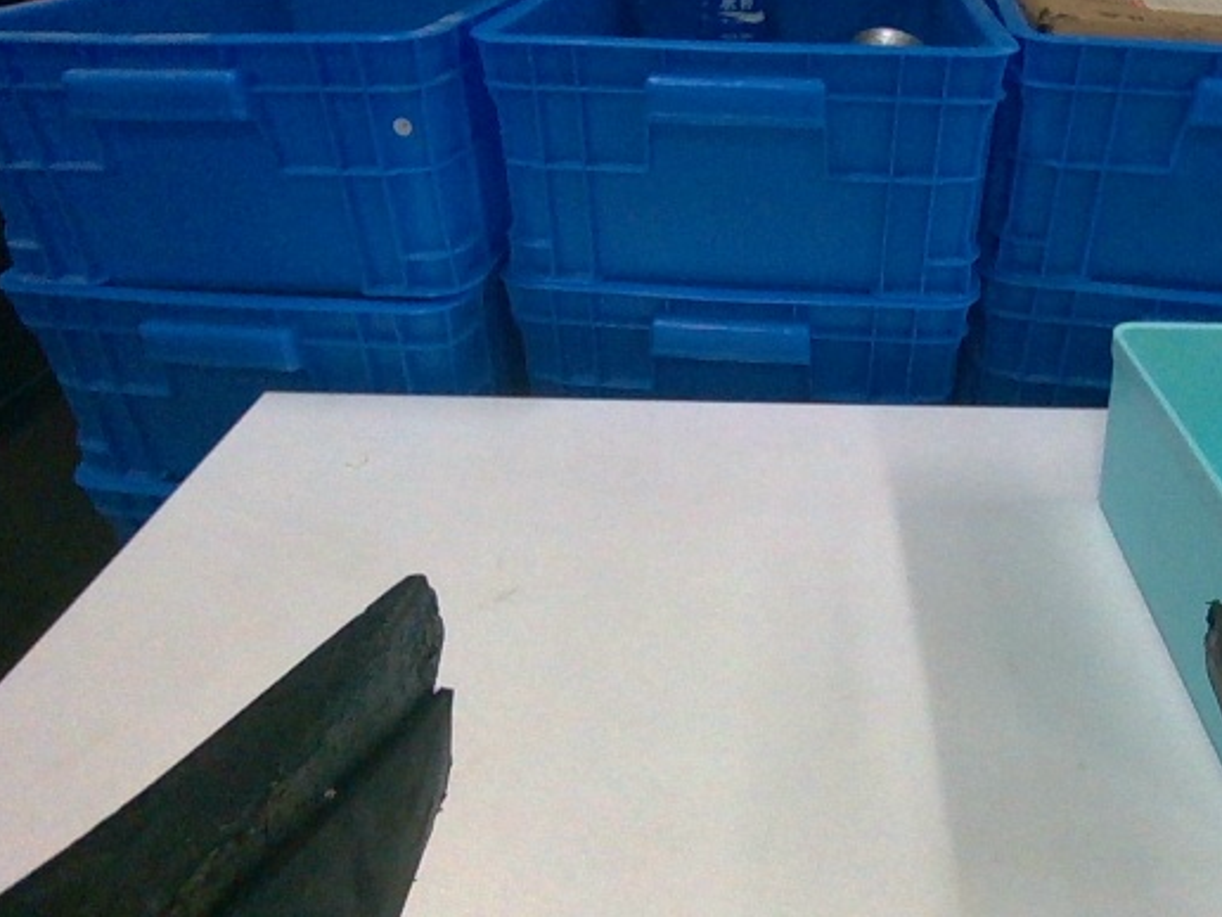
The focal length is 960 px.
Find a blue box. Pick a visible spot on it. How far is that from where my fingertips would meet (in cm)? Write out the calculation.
Where the fingertips would meet: pixel (837, 589), depth ≈ 10.0 cm
Blue box: pixel (806, 159), depth ≈ 57.0 cm
Ahead = object depth - fingertip depth = 57.0 - 10.0 = 47.0 cm
Right of the fingertips ≈ 2.2 cm
Down from the fingertips ≈ -15.0 cm
Straight-line distance = √(ahead² + right² + down²) = √(47.0² + 2.2² + (-15.0)²) = 49.4 cm
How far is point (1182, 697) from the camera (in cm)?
39.8
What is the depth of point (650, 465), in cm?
54.5
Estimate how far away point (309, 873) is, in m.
0.07
